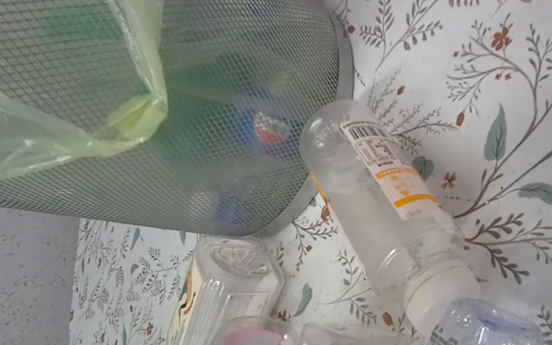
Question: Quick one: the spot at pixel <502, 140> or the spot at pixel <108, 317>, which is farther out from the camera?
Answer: spot at pixel <108, 317>

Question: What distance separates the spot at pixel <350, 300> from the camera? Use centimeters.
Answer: 30.8

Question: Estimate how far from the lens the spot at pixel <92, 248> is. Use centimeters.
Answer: 77.6

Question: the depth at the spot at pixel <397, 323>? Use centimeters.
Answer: 26.9

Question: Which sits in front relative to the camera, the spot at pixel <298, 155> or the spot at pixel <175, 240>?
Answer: spot at pixel <298, 155>

